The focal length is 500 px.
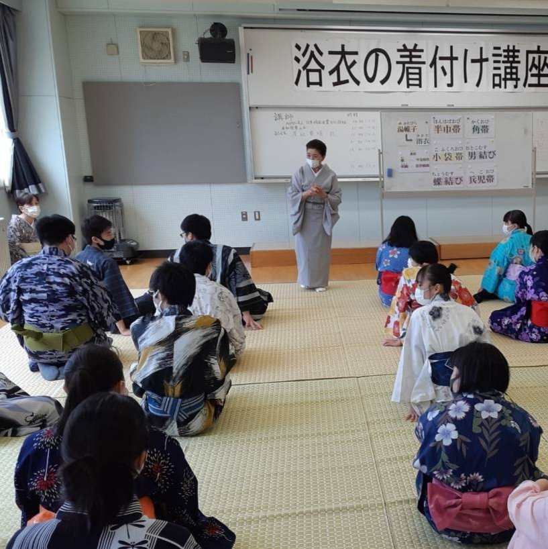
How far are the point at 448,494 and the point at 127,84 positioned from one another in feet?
18.4

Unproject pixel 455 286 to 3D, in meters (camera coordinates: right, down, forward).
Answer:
(1.00, 0.07, 2.79)

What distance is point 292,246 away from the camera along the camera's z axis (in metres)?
5.81

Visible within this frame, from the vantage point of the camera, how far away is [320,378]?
2.75 m

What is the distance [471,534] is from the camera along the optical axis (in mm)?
1476

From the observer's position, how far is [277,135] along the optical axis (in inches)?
232

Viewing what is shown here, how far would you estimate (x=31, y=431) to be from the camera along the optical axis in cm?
228

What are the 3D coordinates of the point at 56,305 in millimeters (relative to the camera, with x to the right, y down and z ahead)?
(-1200, 168, 2766)

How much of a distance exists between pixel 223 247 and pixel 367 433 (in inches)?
67.7

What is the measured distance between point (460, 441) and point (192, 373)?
1.09 metres

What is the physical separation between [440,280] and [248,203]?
421 cm

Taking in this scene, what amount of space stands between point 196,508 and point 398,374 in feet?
3.80

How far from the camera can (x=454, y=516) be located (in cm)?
143

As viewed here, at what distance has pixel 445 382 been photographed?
2094mm

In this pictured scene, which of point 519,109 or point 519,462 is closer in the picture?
point 519,462

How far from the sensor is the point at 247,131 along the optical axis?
5840 mm

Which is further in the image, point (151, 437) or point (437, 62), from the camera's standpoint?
point (437, 62)

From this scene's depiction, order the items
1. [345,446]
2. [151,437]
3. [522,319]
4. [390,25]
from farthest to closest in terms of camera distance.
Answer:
[390,25] > [522,319] > [345,446] > [151,437]

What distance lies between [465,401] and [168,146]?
17.1 ft

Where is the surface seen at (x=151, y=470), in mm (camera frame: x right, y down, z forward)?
(-306, 488, 1254)

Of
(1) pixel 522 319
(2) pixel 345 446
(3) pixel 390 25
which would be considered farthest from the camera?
(3) pixel 390 25

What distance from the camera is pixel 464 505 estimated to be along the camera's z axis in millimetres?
1413

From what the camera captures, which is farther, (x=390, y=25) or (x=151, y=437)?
(x=390, y=25)
